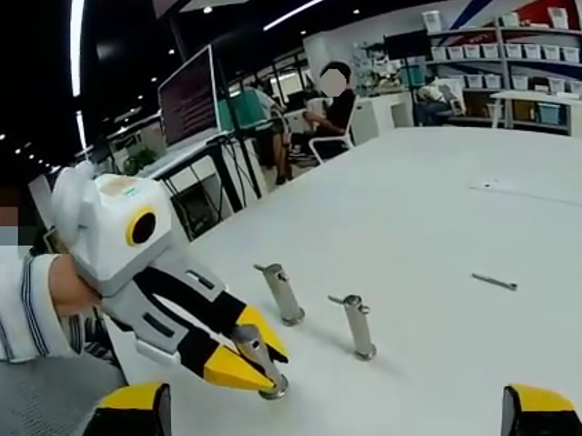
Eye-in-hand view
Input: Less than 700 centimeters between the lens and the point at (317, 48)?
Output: Yes
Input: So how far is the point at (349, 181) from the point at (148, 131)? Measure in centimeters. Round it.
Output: 575 centimeters
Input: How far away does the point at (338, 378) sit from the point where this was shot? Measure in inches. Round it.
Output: 8 inches
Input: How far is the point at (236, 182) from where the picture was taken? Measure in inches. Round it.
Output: 88 inches
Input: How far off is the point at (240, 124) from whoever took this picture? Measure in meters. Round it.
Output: 1.91 meters
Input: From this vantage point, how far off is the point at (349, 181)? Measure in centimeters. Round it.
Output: 63 centimeters
